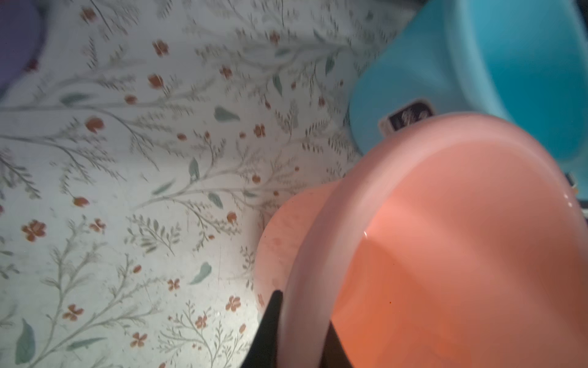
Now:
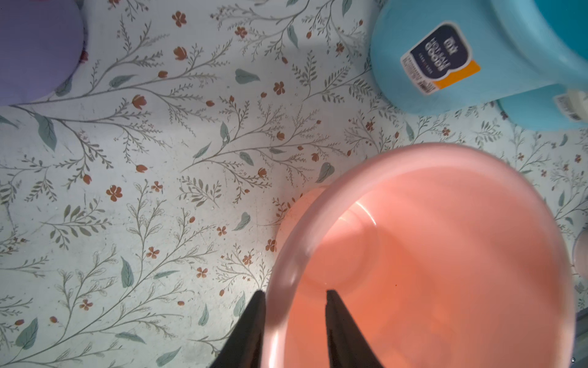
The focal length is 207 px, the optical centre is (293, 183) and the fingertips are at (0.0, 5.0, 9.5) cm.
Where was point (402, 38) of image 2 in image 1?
[380, 104]
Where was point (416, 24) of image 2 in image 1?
[394, 94]
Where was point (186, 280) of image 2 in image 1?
[114, 351]
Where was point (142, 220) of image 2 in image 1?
[68, 268]
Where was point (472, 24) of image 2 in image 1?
[444, 102]
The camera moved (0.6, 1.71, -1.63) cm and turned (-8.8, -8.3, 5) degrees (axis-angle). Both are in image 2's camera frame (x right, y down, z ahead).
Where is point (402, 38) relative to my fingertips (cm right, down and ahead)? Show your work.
Match in image 1: (380, 104)
Lens distortion: small
With the camera's turn undone = (380, 104) rotated by (8.8, 8.3, -5) degrees = (417, 47)
Shift in x = 417 − 402 = 15 px
Pixels from centre = 417 − 293 = 124 px
Depth = (focal length × move right − pixels from centre × move ahead) / shift = (207 × 0.6 − 124 × (-1.63)) / 15 = (124.2 − (-202.12)) / 15 = 326.32 / 15 = 21.8 cm
Right of the camera ≈ 11.6 cm
Down from the camera ≈ -14.4 cm
Offset = (right, down, depth) − fingertips = (11.6, -14.4, 21.8) − (0.0, 5.0, 9.5) = (11.6, -19.4, 12.3) cm
Would closing now pinch that exact spot? no
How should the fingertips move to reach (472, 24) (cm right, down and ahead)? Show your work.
Match in image 1: (444, 102)
Lens distortion: small
With the camera's turn undone = (444, 102) rotated by (8.8, 8.3, -5) degrees = (502, 30)
Shift in x = 502 − 472 = 30 px
Pixels from centre = 502 − 293 = 209 px
Depth = (focal length × move right − pixels from centre × move ahead) / shift = (207 × 0.6 − 209 × (-1.63)) / 30 = (124.2 − (-340.67)) / 30 = 464.87 / 30 = 15.5 cm
Right of the camera ≈ 13.5 cm
Down from the camera ≈ -11.3 cm
Offset = (right, down, depth) − fingertips = (13.5, -11.3, 15.5) − (0.0, 5.0, 9.5) = (13.5, -16.3, 6.0) cm
Would closing now pinch that exact spot? no
